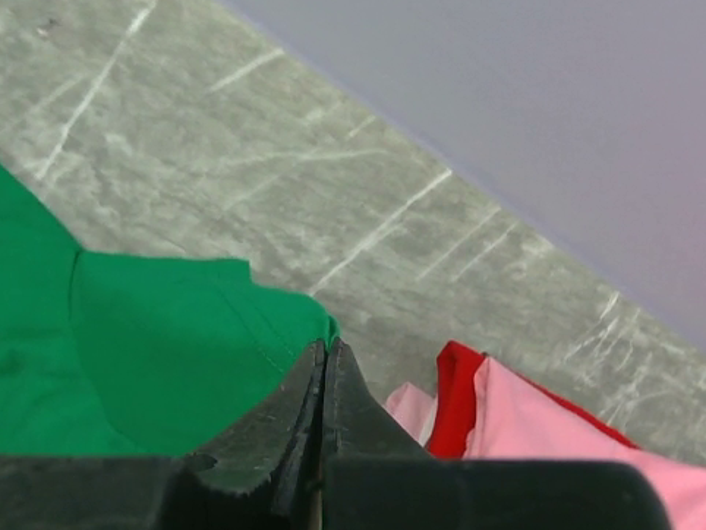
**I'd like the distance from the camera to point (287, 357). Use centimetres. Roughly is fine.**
33

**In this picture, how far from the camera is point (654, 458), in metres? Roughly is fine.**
0.37

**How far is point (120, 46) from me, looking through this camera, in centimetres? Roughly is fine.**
38

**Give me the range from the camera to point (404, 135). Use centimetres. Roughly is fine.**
43

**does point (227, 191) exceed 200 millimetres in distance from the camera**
Yes

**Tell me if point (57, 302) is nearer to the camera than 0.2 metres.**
No

